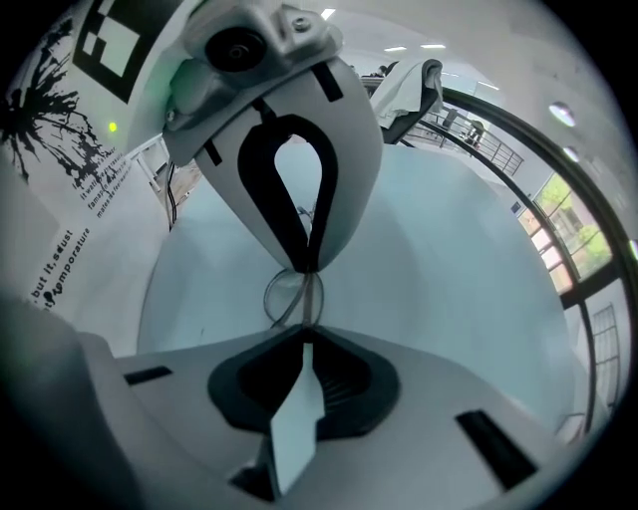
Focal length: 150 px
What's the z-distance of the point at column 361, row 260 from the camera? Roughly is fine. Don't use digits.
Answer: Six inches
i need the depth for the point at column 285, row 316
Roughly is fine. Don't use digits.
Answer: Five inches
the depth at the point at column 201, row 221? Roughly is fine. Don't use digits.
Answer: Eight inches
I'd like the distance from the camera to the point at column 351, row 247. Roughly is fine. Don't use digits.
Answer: Six inches
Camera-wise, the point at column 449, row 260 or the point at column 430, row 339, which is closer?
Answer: The point at column 430, row 339
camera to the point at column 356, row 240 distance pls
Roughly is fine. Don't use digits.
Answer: Seven inches
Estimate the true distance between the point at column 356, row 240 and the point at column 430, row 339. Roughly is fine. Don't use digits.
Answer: Five inches
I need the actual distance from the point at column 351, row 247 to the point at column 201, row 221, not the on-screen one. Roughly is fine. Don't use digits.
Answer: Eight inches
